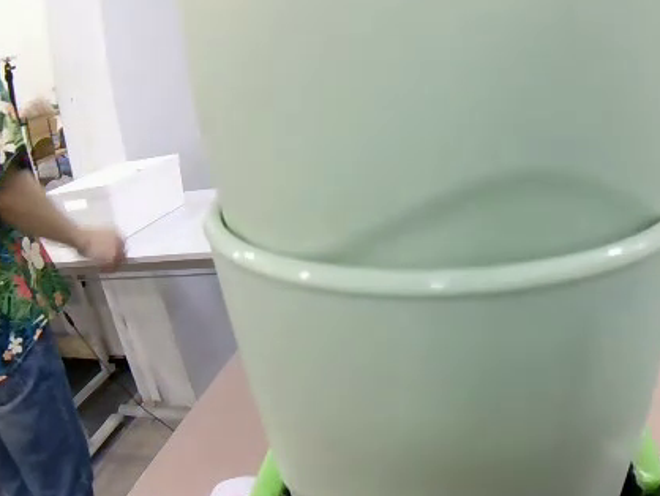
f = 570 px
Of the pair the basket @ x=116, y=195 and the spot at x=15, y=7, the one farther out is the spot at x=15, y=7.
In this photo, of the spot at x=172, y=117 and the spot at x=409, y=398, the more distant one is the spot at x=172, y=117.
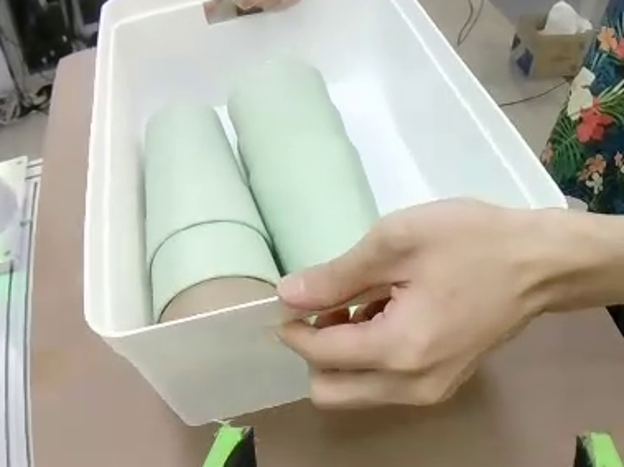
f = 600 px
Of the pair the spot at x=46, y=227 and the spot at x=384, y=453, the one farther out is the spot at x=46, y=227.
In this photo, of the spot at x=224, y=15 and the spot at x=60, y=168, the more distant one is the spot at x=60, y=168.
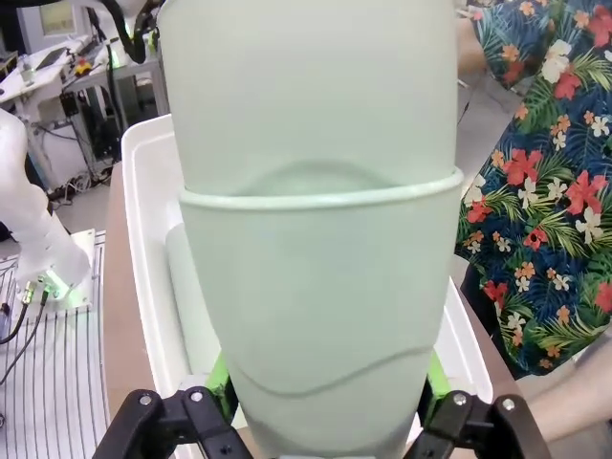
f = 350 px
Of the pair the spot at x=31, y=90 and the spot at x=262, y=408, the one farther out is the spot at x=31, y=90.
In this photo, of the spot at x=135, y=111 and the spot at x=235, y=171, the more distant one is the spot at x=135, y=111.
